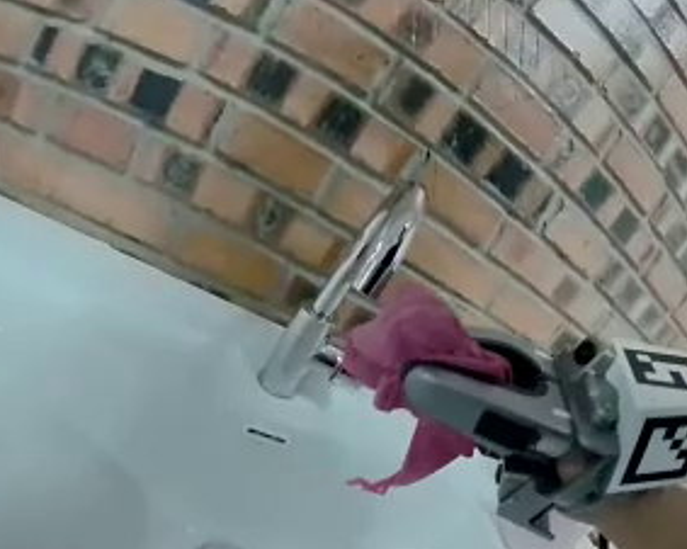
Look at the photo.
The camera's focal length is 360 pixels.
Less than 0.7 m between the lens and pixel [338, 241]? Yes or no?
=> Yes.
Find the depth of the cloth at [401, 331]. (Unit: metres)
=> 0.212 m.
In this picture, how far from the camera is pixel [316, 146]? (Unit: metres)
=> 0.383 m.
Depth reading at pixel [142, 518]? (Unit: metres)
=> 0.242 m.
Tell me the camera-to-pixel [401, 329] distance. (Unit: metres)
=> 0.212 m.
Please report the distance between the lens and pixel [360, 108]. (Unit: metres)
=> 0.373 m.
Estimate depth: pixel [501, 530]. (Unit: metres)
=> 0.356 m.
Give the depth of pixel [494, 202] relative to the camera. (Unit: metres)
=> 0.397 m.
